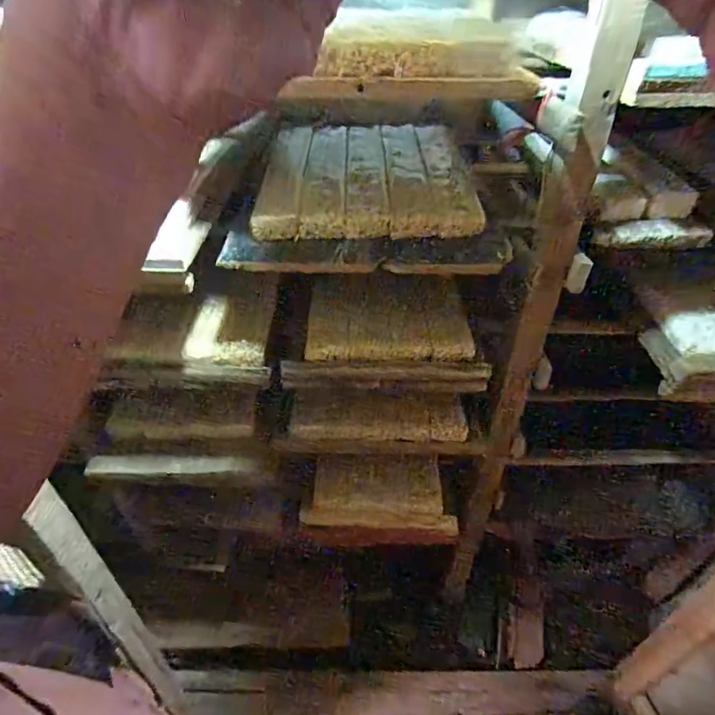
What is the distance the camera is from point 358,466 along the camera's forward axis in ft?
3.00

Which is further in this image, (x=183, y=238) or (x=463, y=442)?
(x=463, y=442)

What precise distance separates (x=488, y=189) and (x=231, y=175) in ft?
1.28

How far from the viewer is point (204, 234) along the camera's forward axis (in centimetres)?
62.0

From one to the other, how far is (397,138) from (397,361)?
428mm

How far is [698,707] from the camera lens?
101.6cm

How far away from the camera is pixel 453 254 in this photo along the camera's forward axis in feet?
2.09

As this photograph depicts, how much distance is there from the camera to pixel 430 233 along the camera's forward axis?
626mm

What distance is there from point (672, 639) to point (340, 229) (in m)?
1.23

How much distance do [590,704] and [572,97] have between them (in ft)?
4.65

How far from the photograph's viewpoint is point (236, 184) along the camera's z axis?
71.8cm

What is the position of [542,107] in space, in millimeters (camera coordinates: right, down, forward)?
(232, -313, 574)

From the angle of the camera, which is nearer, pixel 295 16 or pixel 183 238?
pixel 295 16

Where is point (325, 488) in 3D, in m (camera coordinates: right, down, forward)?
(-0.064, 0.263, 0.922)

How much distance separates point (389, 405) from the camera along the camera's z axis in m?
0.87

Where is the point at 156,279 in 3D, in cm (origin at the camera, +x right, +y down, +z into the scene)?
(-23.7, -9.1, 54.0)

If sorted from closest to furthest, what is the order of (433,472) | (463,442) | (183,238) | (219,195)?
(183,238)
(219,195)
(463,442)
(433,472)

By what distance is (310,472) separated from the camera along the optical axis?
91.3 cm

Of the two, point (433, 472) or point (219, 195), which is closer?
point (219, 195)

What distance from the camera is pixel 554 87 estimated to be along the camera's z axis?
56.5 cm

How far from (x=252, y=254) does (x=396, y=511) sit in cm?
59.3

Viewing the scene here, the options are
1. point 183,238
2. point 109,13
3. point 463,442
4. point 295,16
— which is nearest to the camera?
point 109,13

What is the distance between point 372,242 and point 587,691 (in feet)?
4.35
